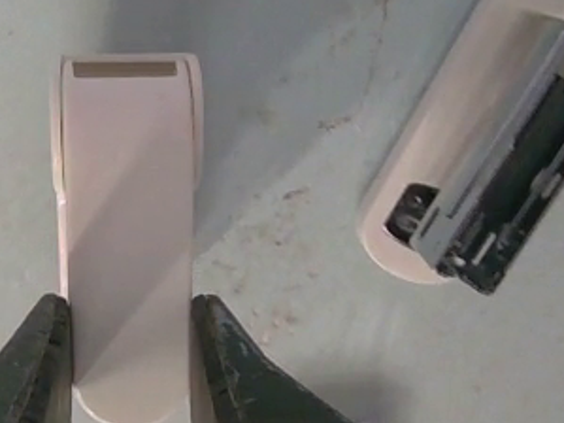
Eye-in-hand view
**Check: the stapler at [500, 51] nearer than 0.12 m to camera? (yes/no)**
no

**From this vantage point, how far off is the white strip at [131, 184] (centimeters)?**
Roughly 13.8 cm.

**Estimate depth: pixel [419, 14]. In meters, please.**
Looks like 0.181 m.

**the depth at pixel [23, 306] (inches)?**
Close to 7.4 in.

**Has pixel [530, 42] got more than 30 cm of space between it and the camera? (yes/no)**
no

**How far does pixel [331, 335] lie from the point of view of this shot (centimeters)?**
Maybe 20.8 cm.

